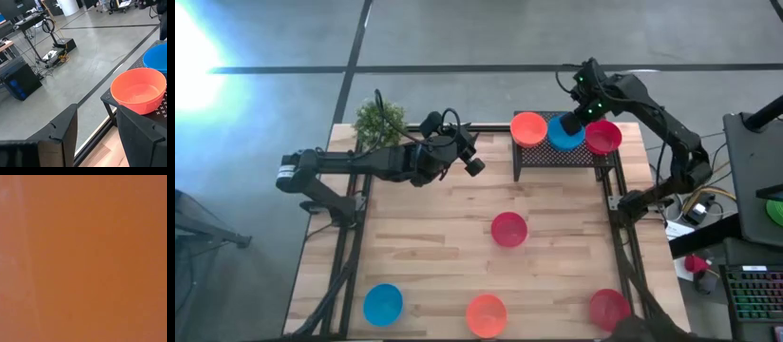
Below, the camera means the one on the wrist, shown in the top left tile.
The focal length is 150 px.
The camera depth at the orange bowl near (139, 90) is 37 centimetres.
To be in line with the orange bowl near (139, 90), the fingertips should slide 13 centimetres right.
